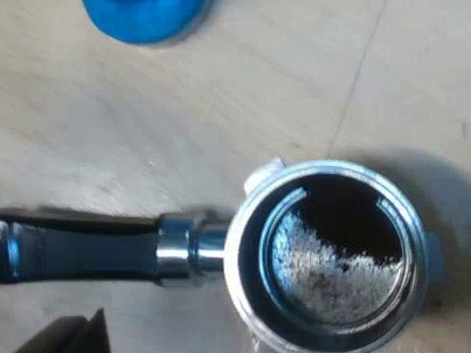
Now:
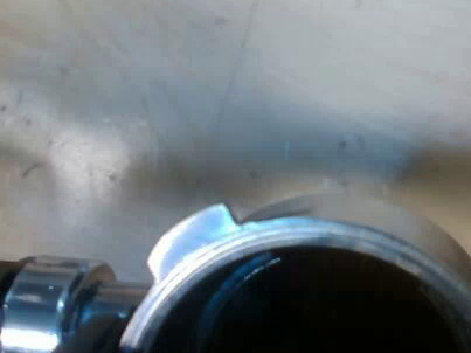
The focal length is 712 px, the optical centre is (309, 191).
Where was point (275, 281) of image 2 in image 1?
moved
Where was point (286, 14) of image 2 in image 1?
[376, 145]
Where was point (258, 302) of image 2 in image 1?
moved
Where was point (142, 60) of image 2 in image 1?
[197, 186]
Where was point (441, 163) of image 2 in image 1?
out of view
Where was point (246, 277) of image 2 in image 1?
moved
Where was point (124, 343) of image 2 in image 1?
on the gripper
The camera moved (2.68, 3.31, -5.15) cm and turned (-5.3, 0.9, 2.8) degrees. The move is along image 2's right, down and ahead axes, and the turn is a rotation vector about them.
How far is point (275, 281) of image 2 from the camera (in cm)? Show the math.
In image 1: it moved, so can't triangulate
Depth by eye ≈ 13.2 cm
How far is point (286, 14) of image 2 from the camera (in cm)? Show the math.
In image 1: (376, 145)
Lens distortion: small
Corrected for the turn = (376, 145) rotated by (5.3, -0.9, -2.8) degrees = (361, 75)
Shift in x = 361 - 286 = 75 px
Pixels from centre = 361 - 309 = 52 px
Depth = (focal length × move right - pixels from centre × move ahead) / shift = (712 × 2.68 - 52 × (-5.15)) / 75 = (1908.16 - (-267.8)) / 75 = 2175.96 / 75 = 29.0 cm
